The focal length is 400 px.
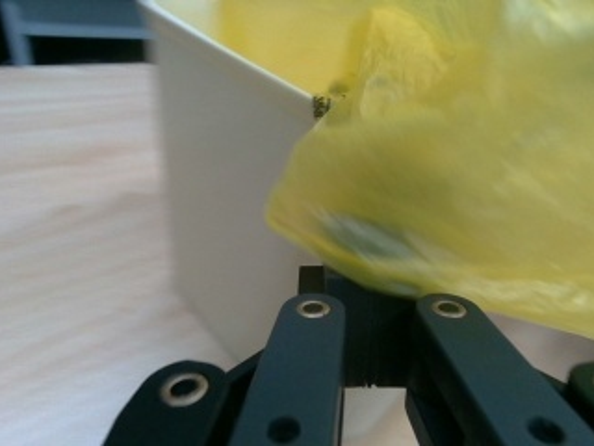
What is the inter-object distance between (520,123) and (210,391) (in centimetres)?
8.9

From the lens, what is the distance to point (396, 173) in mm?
80

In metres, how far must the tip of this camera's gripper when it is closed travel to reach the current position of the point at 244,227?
0.049

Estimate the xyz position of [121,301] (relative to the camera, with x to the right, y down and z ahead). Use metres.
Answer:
(-0.092, 0.041, 0.215)

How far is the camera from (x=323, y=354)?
6.1 cm

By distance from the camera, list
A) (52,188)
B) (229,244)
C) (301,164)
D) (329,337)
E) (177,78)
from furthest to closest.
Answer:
(52,188) > (229,244) > (177,78) > (301,164) > (329,337)

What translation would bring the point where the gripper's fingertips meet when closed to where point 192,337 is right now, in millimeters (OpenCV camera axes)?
(-68, 50, 93)

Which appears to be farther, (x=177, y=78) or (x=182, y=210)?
(x=182, y=210)

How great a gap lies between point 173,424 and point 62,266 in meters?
0.208

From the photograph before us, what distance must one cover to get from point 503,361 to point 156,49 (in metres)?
0.142

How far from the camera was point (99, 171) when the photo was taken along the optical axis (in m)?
0.298

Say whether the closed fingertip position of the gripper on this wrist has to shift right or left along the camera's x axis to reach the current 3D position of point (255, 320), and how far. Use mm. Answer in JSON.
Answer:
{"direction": "left", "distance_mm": 33}

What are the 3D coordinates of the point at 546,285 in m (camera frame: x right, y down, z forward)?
(0.055, 0.014, 0.086)

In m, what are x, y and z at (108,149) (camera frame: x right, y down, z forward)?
(-0.147, -0.057, 0.322)

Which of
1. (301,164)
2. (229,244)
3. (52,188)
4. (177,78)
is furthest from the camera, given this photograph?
(52,188)

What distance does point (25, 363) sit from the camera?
0.182m

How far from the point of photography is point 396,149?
0.078 metres

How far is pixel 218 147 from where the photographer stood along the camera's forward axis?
0.137m

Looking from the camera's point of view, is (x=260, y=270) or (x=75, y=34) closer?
(x=260, y=270)

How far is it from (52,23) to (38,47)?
29.1 centimetres

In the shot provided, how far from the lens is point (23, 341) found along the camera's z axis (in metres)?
0.190

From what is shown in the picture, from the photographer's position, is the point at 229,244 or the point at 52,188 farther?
the point at 52,188

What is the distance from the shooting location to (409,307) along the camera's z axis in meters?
0.084

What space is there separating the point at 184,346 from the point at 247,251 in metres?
0.078

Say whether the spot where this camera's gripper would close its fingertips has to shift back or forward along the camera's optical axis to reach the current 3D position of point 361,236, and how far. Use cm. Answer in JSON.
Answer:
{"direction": "back", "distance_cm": 2.7}

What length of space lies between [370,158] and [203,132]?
0.266ft

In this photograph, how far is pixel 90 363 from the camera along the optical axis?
187mm
